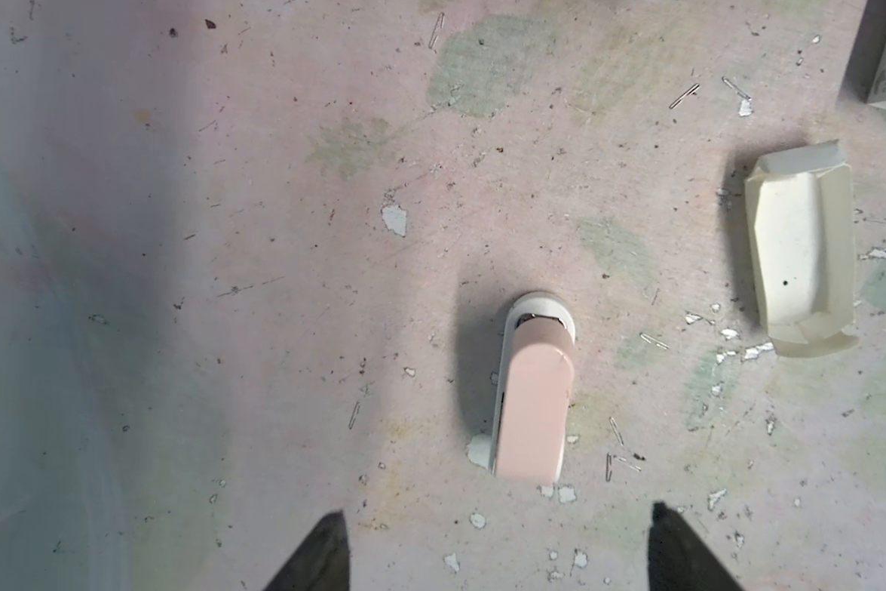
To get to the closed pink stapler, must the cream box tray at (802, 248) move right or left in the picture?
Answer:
left
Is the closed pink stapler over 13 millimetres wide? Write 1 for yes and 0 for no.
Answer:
1
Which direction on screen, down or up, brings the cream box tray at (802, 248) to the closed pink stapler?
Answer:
down
